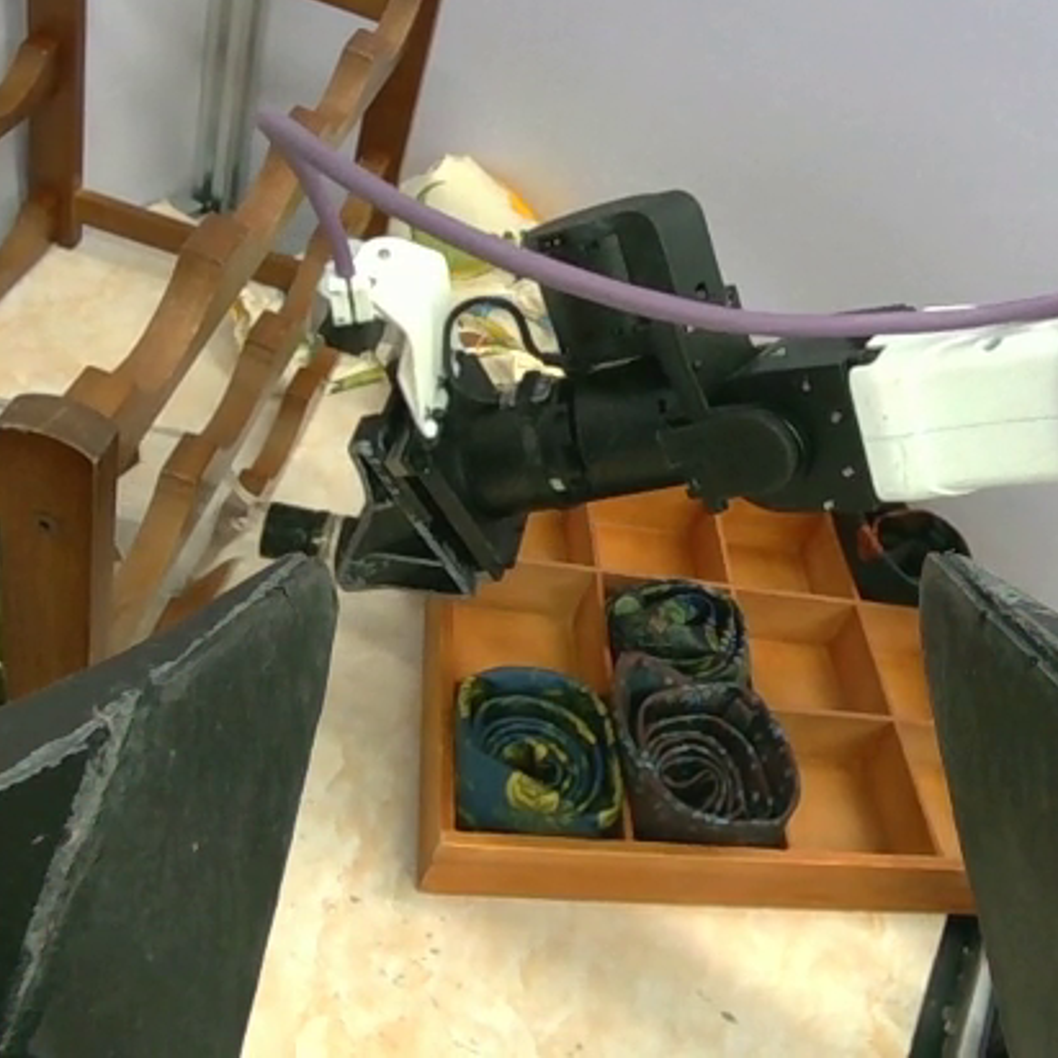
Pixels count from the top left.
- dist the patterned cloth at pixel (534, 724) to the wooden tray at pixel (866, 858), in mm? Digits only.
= 176
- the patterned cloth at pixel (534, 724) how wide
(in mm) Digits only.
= 78
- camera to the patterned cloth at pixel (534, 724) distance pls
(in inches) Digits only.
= 21.4
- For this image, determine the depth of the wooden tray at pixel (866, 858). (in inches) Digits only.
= 21.5
